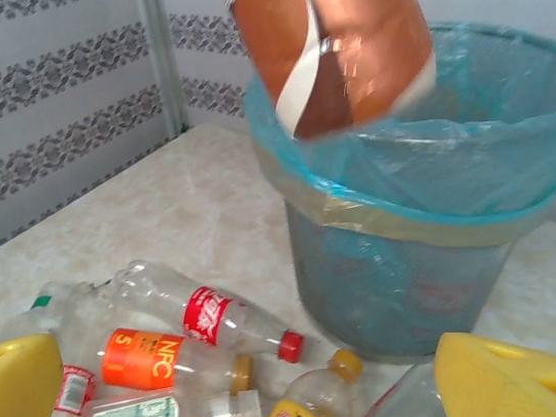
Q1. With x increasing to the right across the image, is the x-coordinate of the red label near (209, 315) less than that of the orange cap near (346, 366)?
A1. Yes.

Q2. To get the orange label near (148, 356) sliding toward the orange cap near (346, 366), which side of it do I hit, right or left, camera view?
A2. Left.

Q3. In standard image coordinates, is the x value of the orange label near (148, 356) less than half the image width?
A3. Yes.

